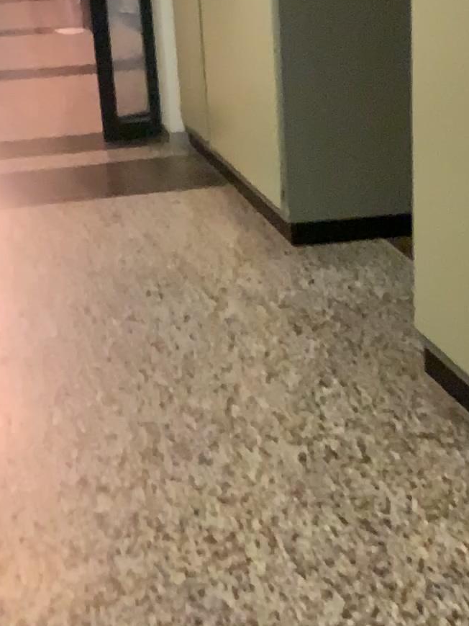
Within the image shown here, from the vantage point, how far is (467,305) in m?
3.00

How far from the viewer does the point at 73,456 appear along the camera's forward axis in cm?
311

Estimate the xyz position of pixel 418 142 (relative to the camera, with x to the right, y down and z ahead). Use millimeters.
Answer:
(499, -461, 3099)

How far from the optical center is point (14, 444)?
319 centimetres

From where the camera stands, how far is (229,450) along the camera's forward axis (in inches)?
121

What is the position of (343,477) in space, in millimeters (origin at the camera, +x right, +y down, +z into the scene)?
(271, 409, 2895)

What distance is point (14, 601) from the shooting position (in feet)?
8.26

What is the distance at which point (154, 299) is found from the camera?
4.15 metres

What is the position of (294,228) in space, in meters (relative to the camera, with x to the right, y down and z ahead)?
(0.24, -0.33, 4.61)

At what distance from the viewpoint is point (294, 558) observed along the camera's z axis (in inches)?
101

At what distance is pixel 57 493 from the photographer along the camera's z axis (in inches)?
115

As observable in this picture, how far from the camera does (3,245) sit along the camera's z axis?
188 inches
